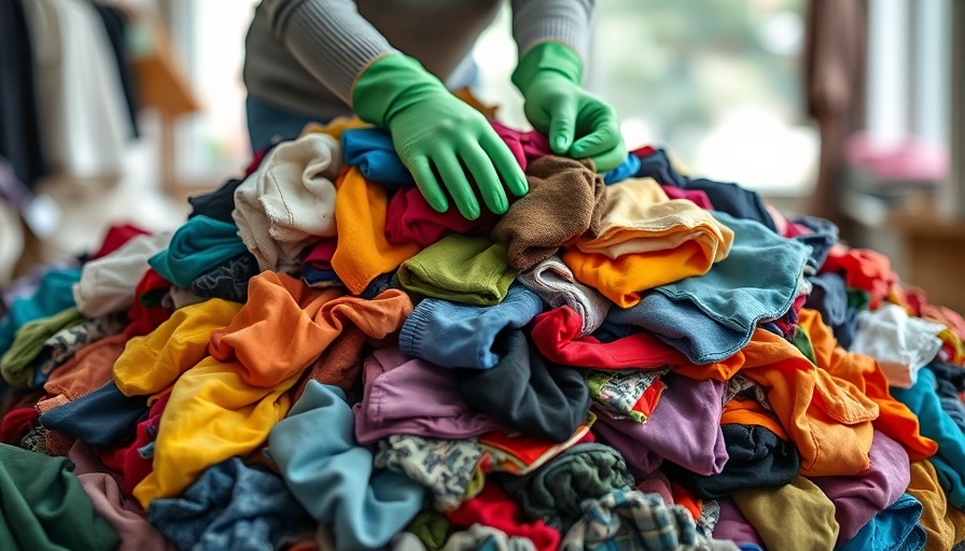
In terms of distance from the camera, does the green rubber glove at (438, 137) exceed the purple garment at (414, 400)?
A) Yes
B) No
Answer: A
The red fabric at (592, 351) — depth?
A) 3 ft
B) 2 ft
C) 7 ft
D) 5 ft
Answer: D
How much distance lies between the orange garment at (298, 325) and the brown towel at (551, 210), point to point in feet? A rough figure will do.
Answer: 1 ft.
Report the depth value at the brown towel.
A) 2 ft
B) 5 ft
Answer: B
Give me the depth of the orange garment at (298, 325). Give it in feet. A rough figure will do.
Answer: 5 ft.
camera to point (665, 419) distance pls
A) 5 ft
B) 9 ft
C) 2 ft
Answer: A
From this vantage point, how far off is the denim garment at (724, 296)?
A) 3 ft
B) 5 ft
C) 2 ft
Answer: B
